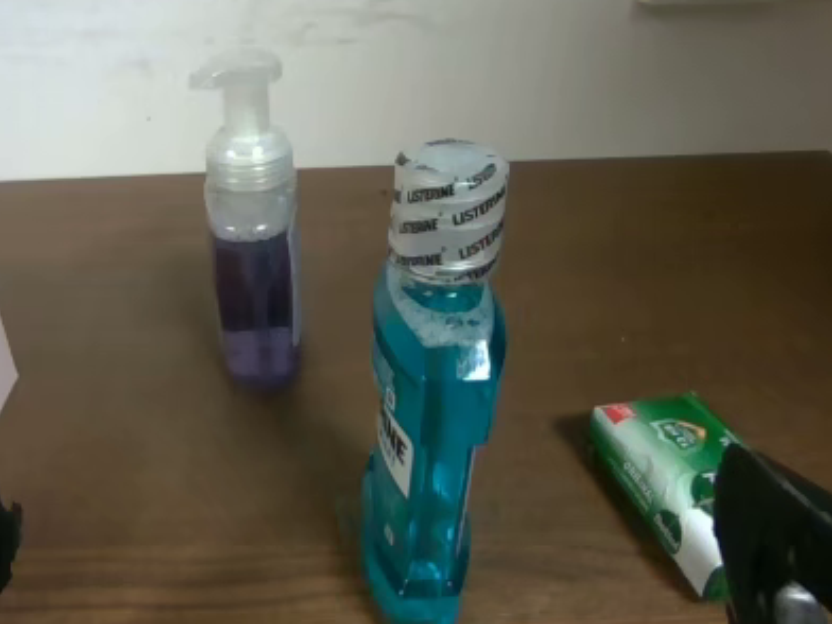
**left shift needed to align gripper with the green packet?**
no

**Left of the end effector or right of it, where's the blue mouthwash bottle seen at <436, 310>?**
right

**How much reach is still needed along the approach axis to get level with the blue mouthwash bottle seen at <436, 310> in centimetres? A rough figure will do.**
9 cm

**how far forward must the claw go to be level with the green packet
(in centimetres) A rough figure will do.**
16 cm

